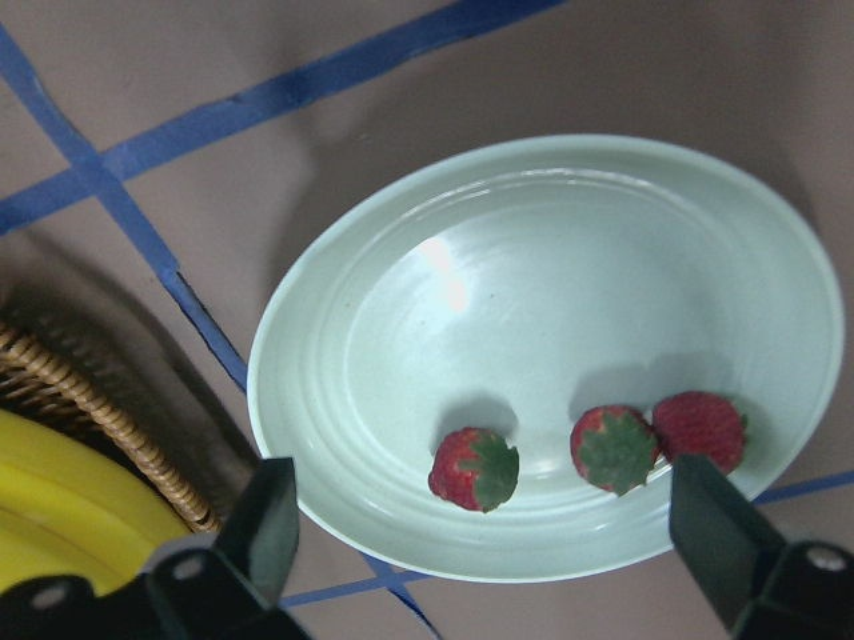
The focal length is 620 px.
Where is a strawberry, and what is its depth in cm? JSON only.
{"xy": [475, 467], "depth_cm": 23.4}
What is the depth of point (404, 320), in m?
0.209
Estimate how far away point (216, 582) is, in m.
0.095
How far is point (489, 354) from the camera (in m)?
0.221
